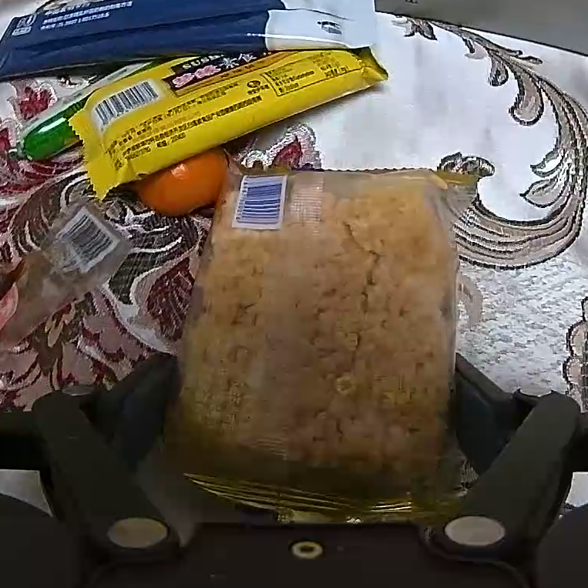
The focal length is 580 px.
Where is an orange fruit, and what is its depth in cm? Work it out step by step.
Location: (181, 181)
Opposite edges: (176, 164), (197, 210)
Apparent span = sqrt((197 - 176)^2 + (210 - 164)^2) = 51 px
Physical span: about 1.7 cm
Distance = focal length * physical span / apparent span = 580 * 1.7 / 51 = 19.3 cm
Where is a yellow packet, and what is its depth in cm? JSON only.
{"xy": [223, 108], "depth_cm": 18.5}
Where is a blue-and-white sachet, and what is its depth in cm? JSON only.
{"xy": [177, 27], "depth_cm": 20.6}
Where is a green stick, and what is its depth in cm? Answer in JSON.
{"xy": [45, 136], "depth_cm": 20.1}
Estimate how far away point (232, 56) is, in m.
0.202
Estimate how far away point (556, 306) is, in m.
0.168
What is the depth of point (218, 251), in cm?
14.3
